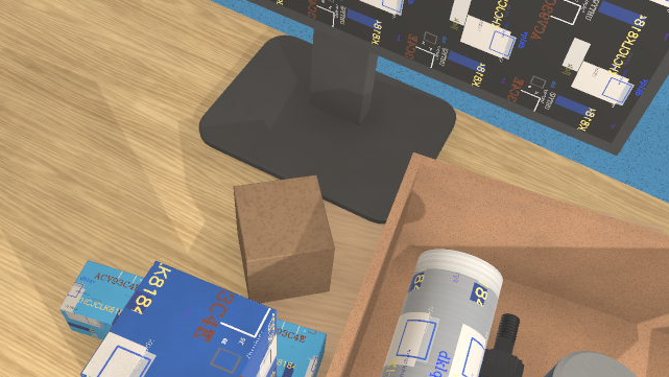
The depth at the bolt at [501, 357] is 21.2 inches.
As the crow flies, the monitor at [455, 29] to the bolt at [501, 357] is 10.0 inches.
Measured from the camera, the monitor at [455, 29] is 21.7 inches away.
